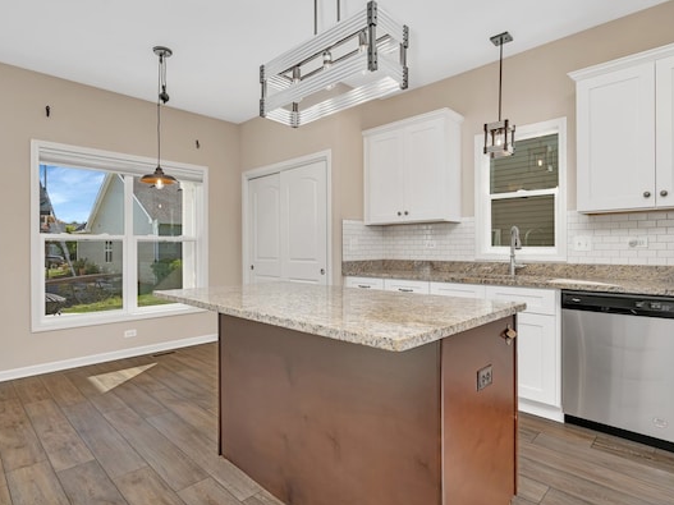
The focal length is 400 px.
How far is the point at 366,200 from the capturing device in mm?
4292

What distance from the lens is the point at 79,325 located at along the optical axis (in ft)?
13.3

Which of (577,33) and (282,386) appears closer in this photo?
(282,386)

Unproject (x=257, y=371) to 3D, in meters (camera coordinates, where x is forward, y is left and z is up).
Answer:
(2.04, 0.40, -0.60)

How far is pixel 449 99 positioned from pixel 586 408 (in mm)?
2843

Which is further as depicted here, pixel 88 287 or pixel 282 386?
pixel 88 287

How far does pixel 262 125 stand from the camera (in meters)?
4.97

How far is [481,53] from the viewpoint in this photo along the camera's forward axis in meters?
3.40

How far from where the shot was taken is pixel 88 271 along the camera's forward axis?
4.25 meters

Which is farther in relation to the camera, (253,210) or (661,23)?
(253,210)

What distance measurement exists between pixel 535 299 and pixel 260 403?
195 centimetres

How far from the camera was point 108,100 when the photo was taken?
423 cm

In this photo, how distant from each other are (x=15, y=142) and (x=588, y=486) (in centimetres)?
498

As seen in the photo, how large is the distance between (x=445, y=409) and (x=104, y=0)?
322 centimetres

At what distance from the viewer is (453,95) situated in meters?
3.84

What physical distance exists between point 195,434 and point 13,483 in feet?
2.95

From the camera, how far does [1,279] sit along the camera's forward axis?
142 inches

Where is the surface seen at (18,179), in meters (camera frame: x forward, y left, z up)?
(3.71, 2.89, 0.66)

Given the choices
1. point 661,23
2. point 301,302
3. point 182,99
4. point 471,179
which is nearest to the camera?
point 301,302

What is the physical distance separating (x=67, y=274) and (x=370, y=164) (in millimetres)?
3283

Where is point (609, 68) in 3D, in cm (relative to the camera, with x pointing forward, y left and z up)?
(266, -181, 122)

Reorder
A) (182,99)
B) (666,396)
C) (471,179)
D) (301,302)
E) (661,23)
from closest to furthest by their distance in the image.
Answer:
(301,302) → (666,396) → (661,23) → (471,179) → (182,99)

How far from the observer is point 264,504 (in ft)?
6.25
